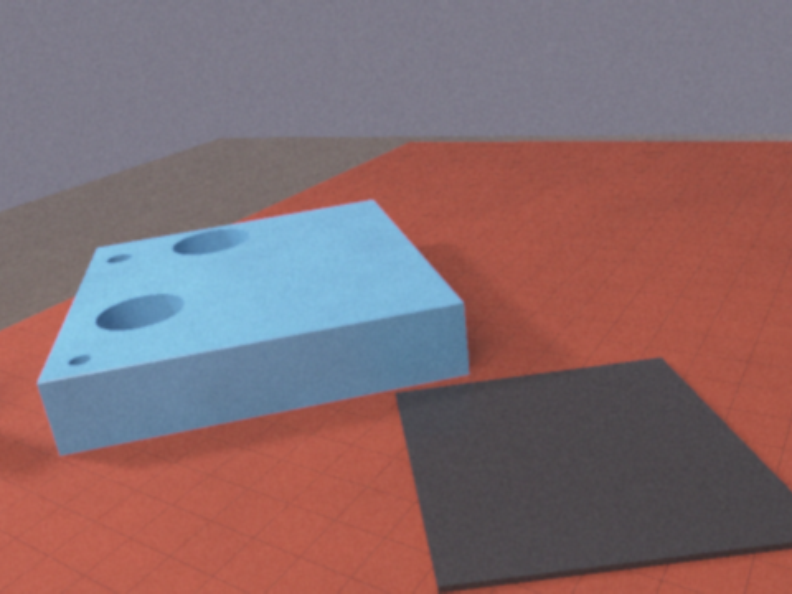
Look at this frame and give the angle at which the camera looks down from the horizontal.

About 23 deg.

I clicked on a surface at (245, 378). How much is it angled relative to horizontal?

About 90 deg.

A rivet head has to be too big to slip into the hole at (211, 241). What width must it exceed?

About 4.4 centimeters.

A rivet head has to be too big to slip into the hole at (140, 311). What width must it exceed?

About 4.0 centimeters.

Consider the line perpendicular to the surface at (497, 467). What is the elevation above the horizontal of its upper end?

About 90 deg.

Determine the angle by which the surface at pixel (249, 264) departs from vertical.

About 90 deg.

